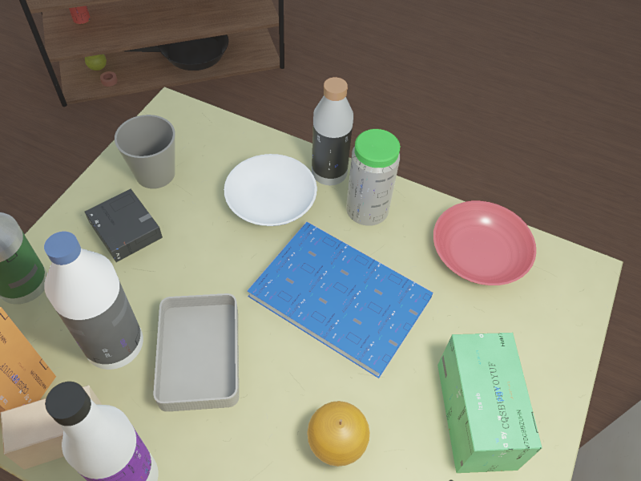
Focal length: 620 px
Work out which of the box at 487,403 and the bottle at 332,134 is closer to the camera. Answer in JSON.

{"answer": "box"}

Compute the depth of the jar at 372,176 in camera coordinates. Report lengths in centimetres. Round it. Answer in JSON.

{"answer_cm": 78}

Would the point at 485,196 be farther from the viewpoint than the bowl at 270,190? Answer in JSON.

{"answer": true}

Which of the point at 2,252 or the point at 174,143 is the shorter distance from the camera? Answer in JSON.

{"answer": "point at 2,252"}

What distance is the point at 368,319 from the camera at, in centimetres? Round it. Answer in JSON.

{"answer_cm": 77}

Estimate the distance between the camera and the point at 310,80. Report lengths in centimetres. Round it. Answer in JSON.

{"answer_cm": 212}

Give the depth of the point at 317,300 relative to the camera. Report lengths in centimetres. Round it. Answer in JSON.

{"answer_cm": 78}

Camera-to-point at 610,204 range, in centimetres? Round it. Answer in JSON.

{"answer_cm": 185}

